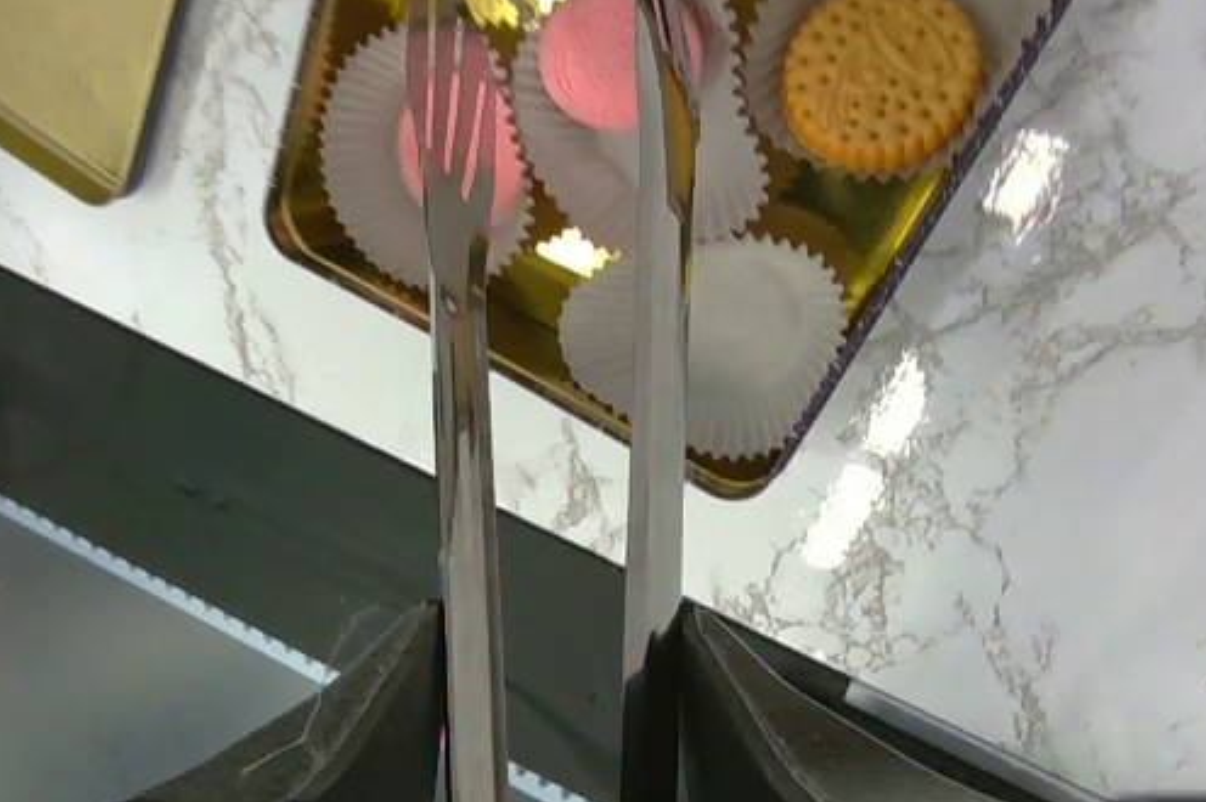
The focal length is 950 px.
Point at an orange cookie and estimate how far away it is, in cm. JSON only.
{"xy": [883, 66], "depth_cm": 23.3}
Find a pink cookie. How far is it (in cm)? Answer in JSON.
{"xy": [587, 35], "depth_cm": 25.0}
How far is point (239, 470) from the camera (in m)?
0.400
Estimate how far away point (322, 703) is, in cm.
10.4
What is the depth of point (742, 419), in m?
0.282
